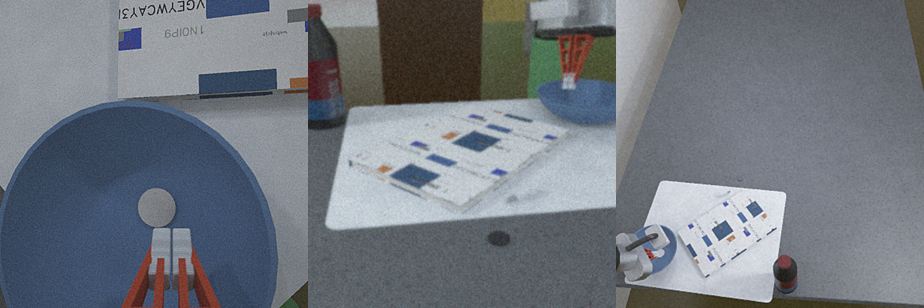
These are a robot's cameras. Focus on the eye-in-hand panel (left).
Taking depth into account, what's the distance between the coin seen at (157,207) and the spot at pixel (249,129)? Round it.
Answer:
approx 7 centimetres
Under 8 centimetres from the camera, the spot at pixel (290,47)? Yes or no?
Answer:
no
Which is nearer in depth, the spot at pixel (101,22) or the spot at pixel (242,155)?
Answer:
The spot at pixel (242,155) is closer to the camera.
I want to know how far the coin seen at (157,207) is from the camera. Round it.
Answer:
The depth is 13 centimetres.
Along the viewing direction, how far away is the bowl seen at (97,223)? Round it.
Answer:
Around 14 centimetres.
depth from camera for the spot at pixel (110,213)
Round it.
Answer:
Somewhere near 14 centimetres.
Which one is farther, camera-wise: the spot at pixel (298,212) or the spot at pixel (143,53)?
Answer:
The spot at pixel (143,53) is more distant.
Need depth of the spot at pixel (249,129) from the camera. Round it.
Answer:
Roughly 13 centimetres.
